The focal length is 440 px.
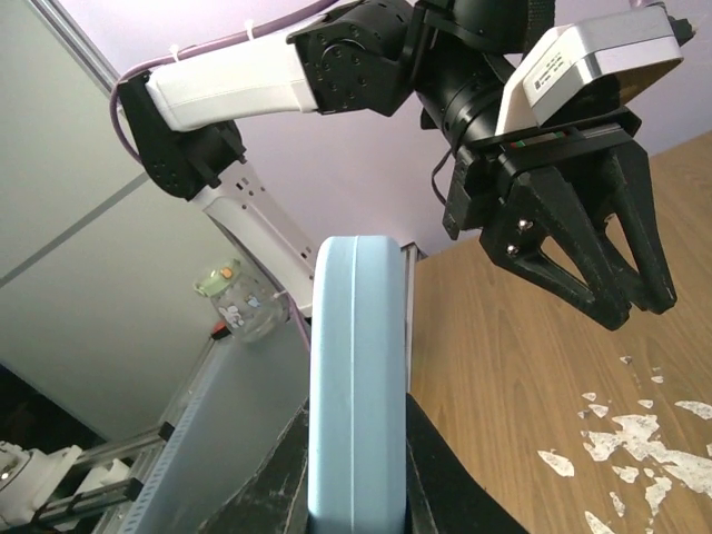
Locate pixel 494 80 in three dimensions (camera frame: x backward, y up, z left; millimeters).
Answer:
(-252, 109, -80)

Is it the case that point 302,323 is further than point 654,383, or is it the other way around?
point 302,323

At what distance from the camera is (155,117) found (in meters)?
0.40

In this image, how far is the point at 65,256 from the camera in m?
1.01

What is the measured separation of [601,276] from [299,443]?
164 mm

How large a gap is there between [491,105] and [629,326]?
32.4 cm

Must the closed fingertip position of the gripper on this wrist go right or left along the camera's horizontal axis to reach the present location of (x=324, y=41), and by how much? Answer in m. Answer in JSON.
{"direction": "left", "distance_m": 0.022}

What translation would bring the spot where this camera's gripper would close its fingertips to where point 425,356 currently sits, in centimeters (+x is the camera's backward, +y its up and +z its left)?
(-49.3, -8.6, -9.1)

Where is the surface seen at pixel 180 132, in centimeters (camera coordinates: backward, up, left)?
(-42.1, 13.2, 17.2)

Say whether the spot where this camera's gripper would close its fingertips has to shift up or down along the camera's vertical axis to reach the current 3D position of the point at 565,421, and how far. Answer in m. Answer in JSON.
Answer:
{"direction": "down", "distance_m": 0.110}

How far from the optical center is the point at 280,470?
0.205 feet

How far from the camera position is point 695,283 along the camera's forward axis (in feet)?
1.44

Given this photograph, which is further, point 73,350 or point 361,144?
point 73,350

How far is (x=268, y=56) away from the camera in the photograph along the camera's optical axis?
316mm

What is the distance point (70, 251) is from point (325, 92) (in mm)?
951

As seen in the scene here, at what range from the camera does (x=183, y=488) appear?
2.196 ft

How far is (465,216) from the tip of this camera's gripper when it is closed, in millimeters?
160

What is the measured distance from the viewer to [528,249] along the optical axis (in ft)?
0.76

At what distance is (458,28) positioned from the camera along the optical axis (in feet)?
0.81

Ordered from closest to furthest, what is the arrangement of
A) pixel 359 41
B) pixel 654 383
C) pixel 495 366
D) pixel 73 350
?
pixel 359 41
pixel 654 383
pixel 495 366
pixel 73 350

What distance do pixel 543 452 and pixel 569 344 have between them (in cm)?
13.0

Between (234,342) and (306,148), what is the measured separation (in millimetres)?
466

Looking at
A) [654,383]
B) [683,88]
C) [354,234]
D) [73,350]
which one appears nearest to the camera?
[654,383]

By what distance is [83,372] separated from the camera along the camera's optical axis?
1213 mm

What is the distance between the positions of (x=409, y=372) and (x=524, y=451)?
0.20 metres

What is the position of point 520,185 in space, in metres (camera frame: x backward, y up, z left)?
(-0.197, 0.038, -0.074)
